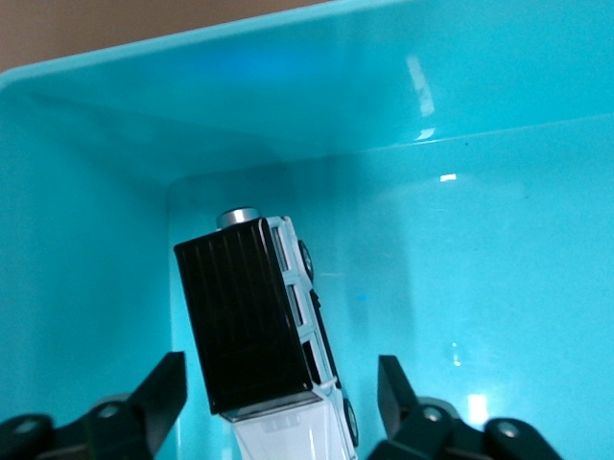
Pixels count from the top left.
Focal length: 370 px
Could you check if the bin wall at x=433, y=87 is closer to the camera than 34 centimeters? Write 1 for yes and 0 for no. 1
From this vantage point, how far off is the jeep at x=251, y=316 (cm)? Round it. I'd say 15 centimeters.
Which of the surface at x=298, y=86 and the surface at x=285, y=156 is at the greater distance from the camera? The surface at x=285, y=156, I'd say.
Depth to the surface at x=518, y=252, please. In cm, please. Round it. I'd estimate 18 centimeters.
